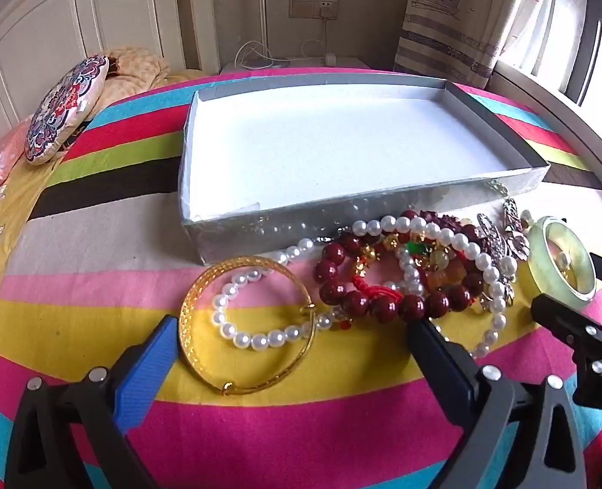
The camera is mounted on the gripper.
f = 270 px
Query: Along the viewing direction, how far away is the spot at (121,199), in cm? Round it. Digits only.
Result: 17
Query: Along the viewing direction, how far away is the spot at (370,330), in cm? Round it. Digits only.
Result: 11
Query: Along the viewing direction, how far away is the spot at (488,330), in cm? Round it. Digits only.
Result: 10
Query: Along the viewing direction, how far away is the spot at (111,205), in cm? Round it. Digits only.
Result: 16
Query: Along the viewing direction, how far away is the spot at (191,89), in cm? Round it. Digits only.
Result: 28
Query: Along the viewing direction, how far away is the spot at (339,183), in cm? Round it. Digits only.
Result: 17
